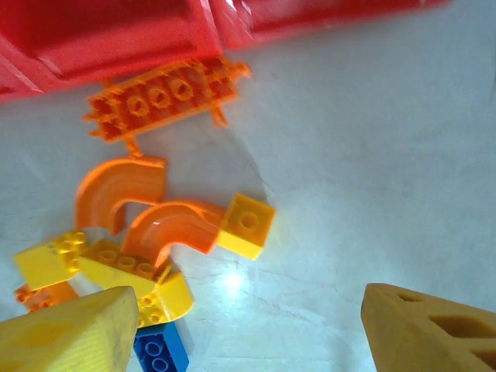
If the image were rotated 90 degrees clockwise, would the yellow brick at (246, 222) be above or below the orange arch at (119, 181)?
Below
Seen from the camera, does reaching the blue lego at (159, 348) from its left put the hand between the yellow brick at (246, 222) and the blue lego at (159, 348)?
No
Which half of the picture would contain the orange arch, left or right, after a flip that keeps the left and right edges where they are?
Left
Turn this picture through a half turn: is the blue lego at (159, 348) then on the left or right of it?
Right
